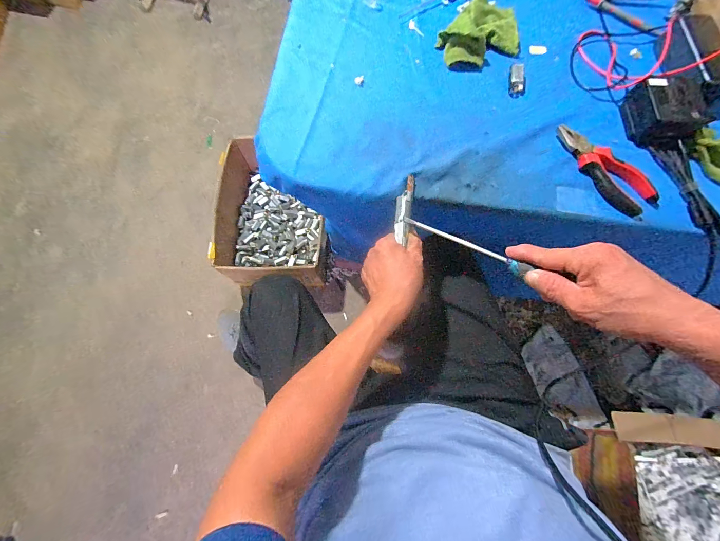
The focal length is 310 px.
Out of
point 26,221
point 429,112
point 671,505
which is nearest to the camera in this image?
point 429,112

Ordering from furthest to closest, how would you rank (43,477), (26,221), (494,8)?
(26,221)
(43,477)
(494,8)

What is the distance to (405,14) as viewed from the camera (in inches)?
20.56

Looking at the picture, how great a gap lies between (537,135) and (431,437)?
44.0 centimetres

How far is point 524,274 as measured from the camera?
319 mm

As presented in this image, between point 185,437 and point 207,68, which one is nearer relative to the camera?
point 185,437

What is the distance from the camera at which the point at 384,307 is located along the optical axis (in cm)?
35.1

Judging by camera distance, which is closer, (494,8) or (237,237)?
(494,8)

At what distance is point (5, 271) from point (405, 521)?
4.683 ft

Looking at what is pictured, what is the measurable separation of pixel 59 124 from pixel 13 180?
27.5cm

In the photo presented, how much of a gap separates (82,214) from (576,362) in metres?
1.674

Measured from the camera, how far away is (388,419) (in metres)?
0.394

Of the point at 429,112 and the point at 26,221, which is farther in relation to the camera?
the point at 26,221

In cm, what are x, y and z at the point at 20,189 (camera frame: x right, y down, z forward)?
(-119.6, -28.5, 109.6)

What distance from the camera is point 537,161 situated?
448 millimetres

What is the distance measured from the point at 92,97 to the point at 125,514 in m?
1.492

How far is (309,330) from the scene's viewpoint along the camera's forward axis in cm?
51.8

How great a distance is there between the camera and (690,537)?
2.204ft

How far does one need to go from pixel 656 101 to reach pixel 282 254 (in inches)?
34.84

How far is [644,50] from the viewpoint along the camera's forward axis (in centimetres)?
49.9

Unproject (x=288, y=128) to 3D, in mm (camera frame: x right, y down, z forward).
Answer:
(-104, -206, 453)

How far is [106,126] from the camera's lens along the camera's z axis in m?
1.205

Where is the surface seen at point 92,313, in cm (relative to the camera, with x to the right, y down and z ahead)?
(-86.9, 14.1, 101.2)
